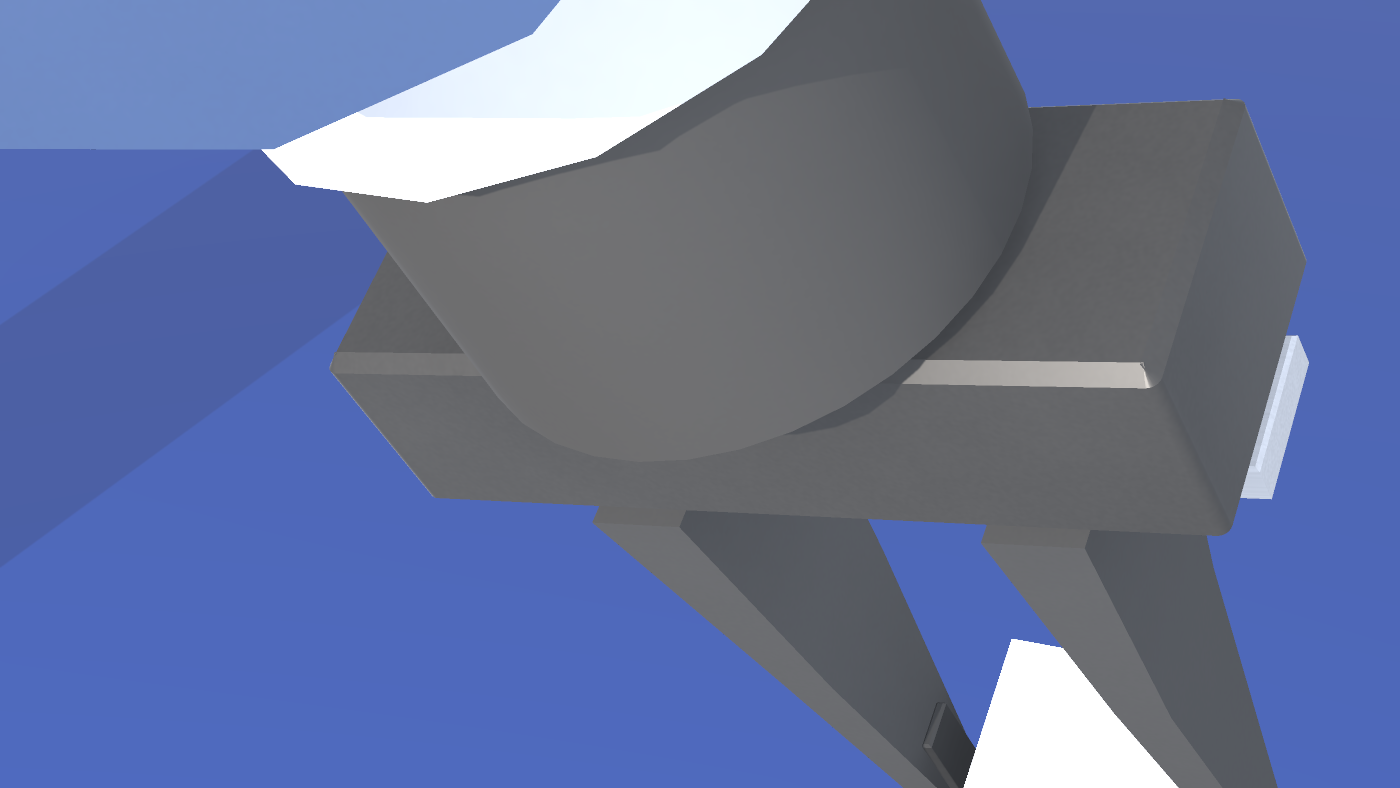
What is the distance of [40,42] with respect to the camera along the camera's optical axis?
203mm

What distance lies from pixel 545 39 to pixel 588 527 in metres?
0.646

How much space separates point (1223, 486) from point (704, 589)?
8.6 cm

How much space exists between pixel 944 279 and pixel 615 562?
0.589 m

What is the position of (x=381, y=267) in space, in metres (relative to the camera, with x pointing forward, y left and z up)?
(0.332, 0.039, 0.016)

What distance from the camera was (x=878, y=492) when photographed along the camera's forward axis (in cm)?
30.5

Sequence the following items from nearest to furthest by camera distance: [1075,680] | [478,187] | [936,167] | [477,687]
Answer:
1. [478,187]
2. [936,167]
3. [1075,680]
4. [477,687]

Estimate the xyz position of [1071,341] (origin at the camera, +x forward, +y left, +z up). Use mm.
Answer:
(276, -38, 5)

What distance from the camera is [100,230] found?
1.033 meters

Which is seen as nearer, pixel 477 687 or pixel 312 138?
pixel 312 138

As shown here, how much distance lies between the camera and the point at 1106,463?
11.20 inches

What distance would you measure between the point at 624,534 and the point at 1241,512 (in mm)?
570

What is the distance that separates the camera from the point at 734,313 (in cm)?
26.8

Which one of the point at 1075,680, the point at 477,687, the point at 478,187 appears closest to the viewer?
the point at 478,187

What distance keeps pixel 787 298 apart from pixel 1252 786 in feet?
0.459

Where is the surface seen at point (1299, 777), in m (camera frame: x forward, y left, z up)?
(0.776, -0.173, -0.111)

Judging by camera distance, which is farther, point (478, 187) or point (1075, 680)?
point (1075, 680)

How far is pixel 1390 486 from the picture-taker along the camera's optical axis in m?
0.890

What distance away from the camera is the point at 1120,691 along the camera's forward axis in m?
0.340

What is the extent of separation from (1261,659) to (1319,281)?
0.222 m

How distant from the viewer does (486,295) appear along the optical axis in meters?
0.271

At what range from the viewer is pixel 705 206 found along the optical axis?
25.8 cm

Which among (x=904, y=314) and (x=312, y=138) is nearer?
(x=312, y=138)
